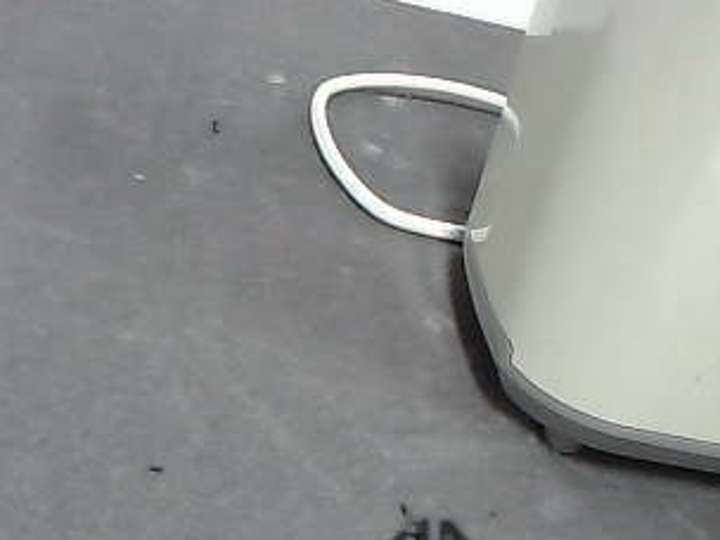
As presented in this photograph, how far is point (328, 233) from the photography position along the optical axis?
450 millimetres

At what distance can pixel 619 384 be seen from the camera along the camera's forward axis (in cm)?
33.0

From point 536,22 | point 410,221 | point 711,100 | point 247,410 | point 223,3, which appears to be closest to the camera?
point 711,100

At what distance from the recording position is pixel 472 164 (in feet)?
1.792

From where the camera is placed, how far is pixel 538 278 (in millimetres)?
339

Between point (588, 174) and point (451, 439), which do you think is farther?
point (451, 439)

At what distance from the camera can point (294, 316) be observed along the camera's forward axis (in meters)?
0.391

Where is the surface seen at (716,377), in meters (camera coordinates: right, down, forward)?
(0.110, 0.033, 0.324)

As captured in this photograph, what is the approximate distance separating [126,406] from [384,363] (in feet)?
0.306

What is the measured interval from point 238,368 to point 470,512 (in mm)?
92

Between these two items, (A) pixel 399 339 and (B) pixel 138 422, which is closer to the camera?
(B) pixel 138 422

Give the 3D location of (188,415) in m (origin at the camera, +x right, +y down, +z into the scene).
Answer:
(-0.053, 0.045, 0.332)

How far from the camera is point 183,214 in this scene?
43.7cm

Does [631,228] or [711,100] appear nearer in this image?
[711,100]

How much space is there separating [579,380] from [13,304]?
0.609 feet

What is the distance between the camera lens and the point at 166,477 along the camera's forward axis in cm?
30.7

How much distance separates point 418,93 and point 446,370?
0.883ft

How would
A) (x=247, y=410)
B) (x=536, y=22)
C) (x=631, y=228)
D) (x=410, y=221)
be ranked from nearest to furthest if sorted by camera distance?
(x=631, y=228), (x=247, y=410), (x=536, y=22), (x=410, y=221)

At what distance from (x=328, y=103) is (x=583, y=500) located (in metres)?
0.293

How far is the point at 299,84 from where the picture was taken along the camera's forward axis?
1.919 ft

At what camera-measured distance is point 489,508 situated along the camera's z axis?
323 mm

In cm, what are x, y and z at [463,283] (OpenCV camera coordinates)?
(4.2, 0.5, 44.0)

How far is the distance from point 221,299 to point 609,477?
15.0 cm
